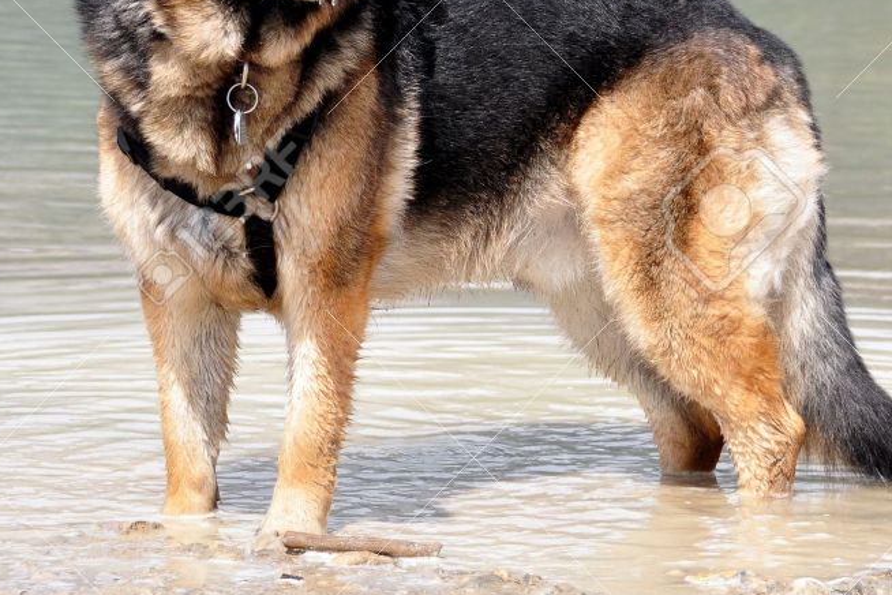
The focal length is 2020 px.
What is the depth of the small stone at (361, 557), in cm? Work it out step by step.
Opposite edges: (333, 560), (392, 558)
True span ≈ 17.2 cm
Apparent span = √((392 − 333)² + (560 − 558)²) = 59 px
Distance = focal length × true span ÷ apparent span = 2020 × 17.2 ÷ 59 = 588.9 cm
